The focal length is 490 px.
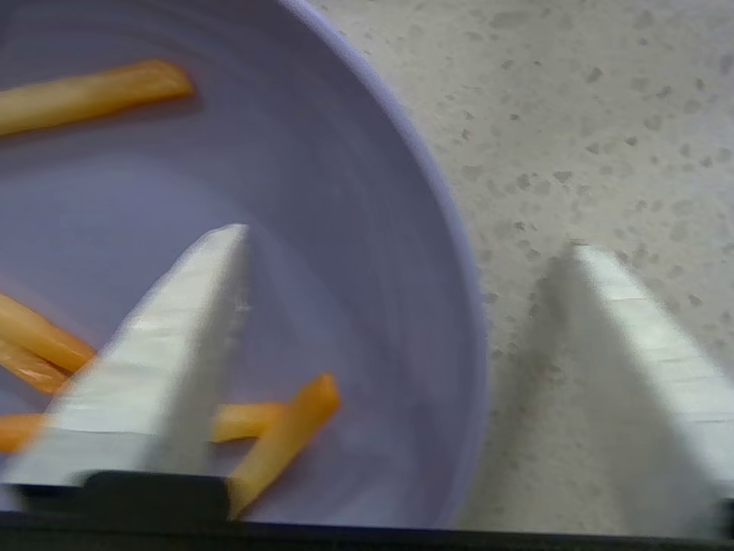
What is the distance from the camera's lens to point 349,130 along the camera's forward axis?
11.5cm

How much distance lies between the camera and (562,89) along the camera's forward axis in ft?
0.390

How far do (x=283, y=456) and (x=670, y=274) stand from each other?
115mm

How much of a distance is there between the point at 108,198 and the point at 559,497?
159 mm

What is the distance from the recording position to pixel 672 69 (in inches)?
4.59

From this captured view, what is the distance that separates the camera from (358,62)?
0.357ft

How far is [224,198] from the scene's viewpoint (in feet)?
0.418

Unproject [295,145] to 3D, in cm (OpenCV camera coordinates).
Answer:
(-1.8, -3.2, 12.1)

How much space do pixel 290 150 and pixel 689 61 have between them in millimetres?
96

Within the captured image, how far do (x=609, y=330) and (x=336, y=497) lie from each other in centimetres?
8.9

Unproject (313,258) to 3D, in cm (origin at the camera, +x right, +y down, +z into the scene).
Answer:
(-1.4, -0.5, 12.9)

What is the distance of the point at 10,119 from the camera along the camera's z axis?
0.117 meters

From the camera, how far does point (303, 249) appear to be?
129mm

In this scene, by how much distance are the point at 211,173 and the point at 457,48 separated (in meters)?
0.067

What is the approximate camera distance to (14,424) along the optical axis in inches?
5.33

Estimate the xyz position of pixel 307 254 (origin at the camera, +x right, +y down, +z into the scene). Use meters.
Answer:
(-0.016, -0.006, 0.129)

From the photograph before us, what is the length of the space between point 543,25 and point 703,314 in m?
0.089

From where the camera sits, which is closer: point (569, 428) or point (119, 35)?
point (119, 35)

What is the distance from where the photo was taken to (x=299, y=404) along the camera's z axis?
4.97 inches

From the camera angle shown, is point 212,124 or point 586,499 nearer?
point 212,124
